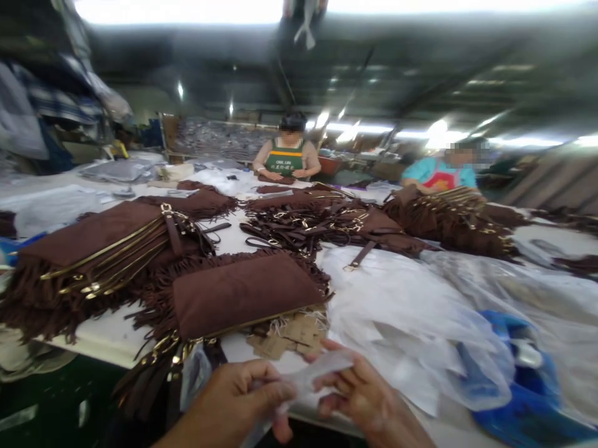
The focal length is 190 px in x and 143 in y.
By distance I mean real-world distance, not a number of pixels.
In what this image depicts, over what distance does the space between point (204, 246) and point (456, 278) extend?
660mm

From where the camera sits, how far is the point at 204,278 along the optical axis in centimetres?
36.2

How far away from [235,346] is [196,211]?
0.693 m

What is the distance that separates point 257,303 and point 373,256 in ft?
1.406

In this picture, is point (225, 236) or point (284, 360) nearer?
point (284, 360)

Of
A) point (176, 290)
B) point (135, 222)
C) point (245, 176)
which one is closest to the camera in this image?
point (176, 290)

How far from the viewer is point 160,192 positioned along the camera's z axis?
929mm

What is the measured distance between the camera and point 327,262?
616mm

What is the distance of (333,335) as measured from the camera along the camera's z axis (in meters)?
0.400

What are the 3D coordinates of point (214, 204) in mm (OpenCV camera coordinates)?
(-414, -129, 888)

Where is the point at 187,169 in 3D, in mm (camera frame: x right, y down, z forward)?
(-808, -533, 1274)

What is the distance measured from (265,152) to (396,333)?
1796 mm

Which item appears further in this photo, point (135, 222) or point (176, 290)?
point (135, 222)

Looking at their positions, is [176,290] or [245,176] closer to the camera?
[176,290]

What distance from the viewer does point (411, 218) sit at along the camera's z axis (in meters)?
0.938

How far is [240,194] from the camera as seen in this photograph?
1.205 metres

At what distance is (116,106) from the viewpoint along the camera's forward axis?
39.55 inches

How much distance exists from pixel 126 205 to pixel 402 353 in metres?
0.778

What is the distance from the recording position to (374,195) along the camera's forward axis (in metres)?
1.528

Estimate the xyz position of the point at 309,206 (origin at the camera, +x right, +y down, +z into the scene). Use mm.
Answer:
(39, -118, 1028)

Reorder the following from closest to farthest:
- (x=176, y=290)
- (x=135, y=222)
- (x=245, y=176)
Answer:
(x=176, y=290), (x=135, y=222), (x=245, y=176)

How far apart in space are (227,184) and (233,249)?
68.2 centimetres

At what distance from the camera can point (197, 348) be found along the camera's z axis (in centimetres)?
26.0
